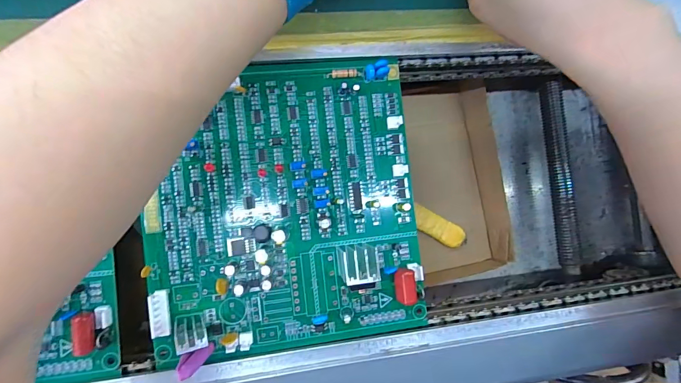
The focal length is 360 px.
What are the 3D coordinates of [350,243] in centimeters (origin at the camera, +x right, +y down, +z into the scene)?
(0.7, 3.6, 24.3)

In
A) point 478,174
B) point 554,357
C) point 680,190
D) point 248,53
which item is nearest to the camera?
point 248,53

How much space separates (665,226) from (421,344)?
0.575 ft

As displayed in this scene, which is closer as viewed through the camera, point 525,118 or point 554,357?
point 554,357

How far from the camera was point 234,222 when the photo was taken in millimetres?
233

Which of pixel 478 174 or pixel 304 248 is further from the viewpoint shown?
pixel 478 174

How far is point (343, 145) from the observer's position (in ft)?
0.802

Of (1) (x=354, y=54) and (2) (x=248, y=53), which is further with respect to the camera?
(1) (x=354, y=54)

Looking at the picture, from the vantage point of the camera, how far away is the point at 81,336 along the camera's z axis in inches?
8.14

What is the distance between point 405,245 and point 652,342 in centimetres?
19.7

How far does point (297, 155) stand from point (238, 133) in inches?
1.62

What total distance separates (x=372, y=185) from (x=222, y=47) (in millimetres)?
139

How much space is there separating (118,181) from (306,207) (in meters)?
0.131

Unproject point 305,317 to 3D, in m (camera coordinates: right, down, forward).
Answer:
(-0.023, 0.084, 0.237)

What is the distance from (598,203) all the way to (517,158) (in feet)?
0.351

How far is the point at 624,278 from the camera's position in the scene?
1.013 ft

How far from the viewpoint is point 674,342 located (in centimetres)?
25.7

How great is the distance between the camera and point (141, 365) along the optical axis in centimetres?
22.7

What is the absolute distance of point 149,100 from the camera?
0.115 m

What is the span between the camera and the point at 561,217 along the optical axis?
0.341 metres

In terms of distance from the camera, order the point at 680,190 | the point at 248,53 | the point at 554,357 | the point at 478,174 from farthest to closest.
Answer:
the point at 478,174 > the point at 554,357 > the point at 680,190 > the point at 248,53

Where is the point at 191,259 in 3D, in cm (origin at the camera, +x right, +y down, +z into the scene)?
(-9.5, 4.4, 22.9)

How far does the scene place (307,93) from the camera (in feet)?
0.795
